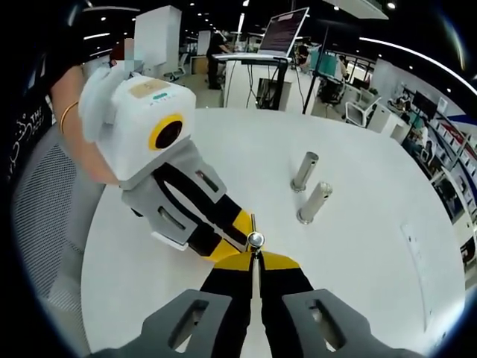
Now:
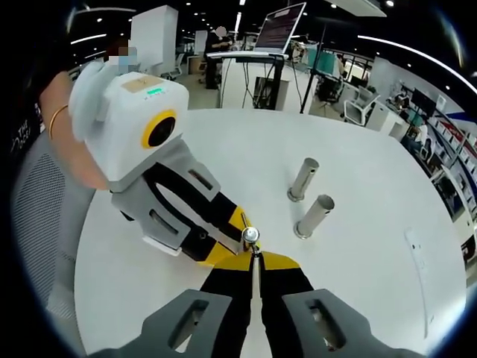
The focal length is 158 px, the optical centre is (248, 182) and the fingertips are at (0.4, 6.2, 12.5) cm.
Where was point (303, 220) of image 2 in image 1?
[305, 207]
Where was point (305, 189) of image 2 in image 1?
[306, 180]
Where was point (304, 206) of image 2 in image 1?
[306, 194]
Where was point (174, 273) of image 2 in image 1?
[180, 267]
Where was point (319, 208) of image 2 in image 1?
[319, 194]
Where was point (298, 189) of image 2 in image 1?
[300, 180]
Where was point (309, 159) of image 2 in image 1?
[310, 153]
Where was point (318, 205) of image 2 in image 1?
[318, 191]
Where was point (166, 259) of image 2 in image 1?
[173, 254]
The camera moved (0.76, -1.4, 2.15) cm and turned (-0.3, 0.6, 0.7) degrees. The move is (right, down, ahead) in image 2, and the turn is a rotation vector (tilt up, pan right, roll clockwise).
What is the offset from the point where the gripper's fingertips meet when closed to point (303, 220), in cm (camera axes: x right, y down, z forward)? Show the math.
In image 1: (305, 207)
Lens distortion: small
With the camera's turn undone = (305, 207) rotated by (0.3, -0.6, -0.7) degrees = (303, 205)
Shift in y = 205 − 220 = -15 px
Pixels from centre = 205 − 182 = 23 px
Depth = (focal length × move down − pixels from centre × move ahead) / shift = (158 × (-1.4) − 23 × 2.15) / (-15) = (-221.2 − 49.45) / (-15) = -270.65 / (-15) = 18.0 cm
Right of the camera ≈ 6.7 cm
Down from the camera ≈ 4.6 cm
Offset = (right, down, depth) − fingertips = (6.7, 4.6, 18.0) − (0.4, 6.2, 12.5) = (6.3, -1.6, 5.5) cm
Between the fingers? no
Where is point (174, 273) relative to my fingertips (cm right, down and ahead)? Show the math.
In image 1: (180, 267)
Lens distortion: too large to triangulate
Depth by eye ≈ 13.5 cm
Right of the camera ≈ -7.9 cm
Down from the camera ≈ 9.7 cm
Offset = (right, down, depth) − fingertips = (-7.9, 9.7, 13.5) − (0.4, 6.2, 12.5) = (-8.3, 3.5, 1.0) cm
Between the fingers? no
